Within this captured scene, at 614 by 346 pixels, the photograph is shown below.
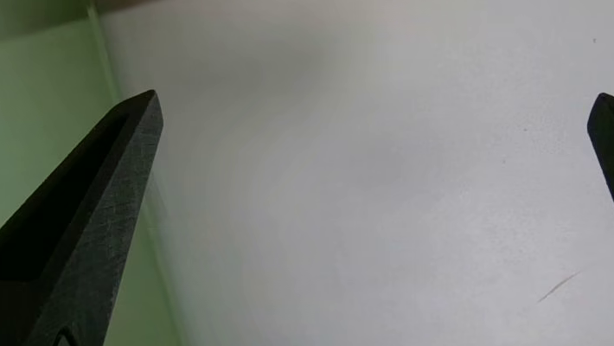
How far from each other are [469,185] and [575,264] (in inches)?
2.79

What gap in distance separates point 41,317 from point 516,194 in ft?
0.886

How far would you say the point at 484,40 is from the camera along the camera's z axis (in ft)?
0.958

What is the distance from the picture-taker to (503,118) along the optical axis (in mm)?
295

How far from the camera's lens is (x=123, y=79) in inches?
12.01

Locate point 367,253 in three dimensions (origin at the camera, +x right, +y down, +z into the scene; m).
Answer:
(0.033, 0.043, 0.305)

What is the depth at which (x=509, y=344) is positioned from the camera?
0.998 ft

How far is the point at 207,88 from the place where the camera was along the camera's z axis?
303mm

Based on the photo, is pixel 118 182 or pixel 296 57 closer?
pixel 118 182

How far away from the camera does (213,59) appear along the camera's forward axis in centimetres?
30.1

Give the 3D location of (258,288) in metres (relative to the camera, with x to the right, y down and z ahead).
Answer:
(-0.026, 0.062, 0.310)

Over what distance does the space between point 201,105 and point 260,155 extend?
0.137ft

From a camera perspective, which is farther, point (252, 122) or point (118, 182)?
point (252, 122)

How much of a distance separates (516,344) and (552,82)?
14.2 centimetres

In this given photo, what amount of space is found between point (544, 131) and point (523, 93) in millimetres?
23

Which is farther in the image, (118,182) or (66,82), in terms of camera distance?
(66,82)

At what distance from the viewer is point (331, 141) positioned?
301mm

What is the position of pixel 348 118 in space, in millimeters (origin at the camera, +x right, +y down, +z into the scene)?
(22, -29, 300)

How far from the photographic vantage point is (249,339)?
31.3cm

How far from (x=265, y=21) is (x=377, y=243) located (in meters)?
0.134

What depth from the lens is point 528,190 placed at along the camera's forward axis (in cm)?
29.7
